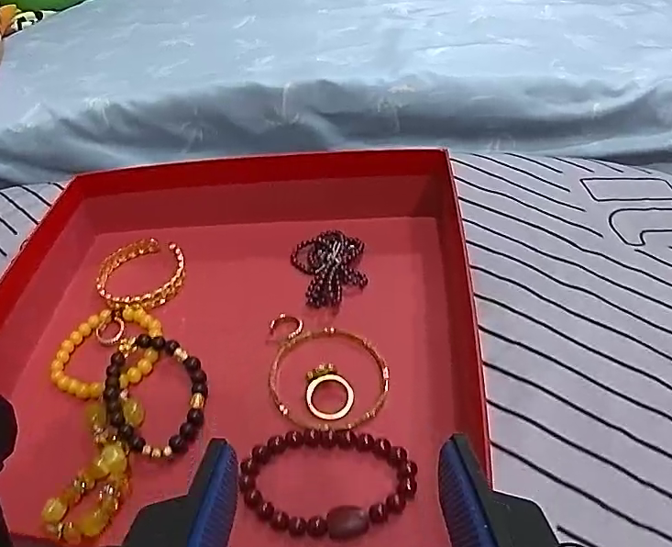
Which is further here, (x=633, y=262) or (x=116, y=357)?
(x=633, y=262)

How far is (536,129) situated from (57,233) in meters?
0.382

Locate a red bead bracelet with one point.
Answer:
(330, 483)

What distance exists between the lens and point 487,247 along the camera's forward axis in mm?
325

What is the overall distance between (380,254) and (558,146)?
239 millimetres

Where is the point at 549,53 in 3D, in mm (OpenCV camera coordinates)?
(204, -214, 492)

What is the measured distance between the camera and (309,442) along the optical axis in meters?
0.234

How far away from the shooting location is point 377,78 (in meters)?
0.460

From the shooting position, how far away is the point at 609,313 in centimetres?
27.6

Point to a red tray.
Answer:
[463, 324]

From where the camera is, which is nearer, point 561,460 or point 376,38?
point 561,460

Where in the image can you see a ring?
[330, 396]

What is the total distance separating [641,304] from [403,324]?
0.133 m

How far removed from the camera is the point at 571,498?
0.202 metres

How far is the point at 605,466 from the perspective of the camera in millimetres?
211

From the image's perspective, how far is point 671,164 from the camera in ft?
1.484

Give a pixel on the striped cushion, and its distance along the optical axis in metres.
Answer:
(655, 340), 0.258 metres

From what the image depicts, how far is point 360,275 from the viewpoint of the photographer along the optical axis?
312 millimetres

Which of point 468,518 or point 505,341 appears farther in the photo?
point 505,341

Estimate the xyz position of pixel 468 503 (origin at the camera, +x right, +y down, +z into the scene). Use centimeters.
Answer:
(2.4, 4.0, 9.3)

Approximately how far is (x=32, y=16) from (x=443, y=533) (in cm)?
107.6
